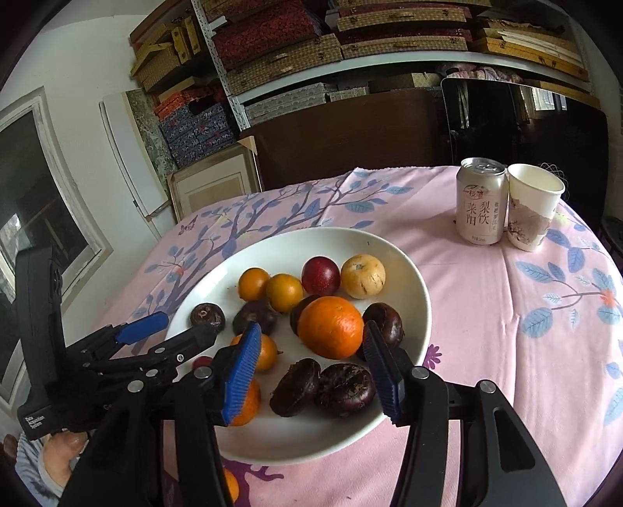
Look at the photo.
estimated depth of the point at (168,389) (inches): 2.6
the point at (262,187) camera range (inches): 42.6
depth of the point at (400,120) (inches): 31.1
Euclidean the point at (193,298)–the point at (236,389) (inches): 8.6
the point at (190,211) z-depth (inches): 49.6
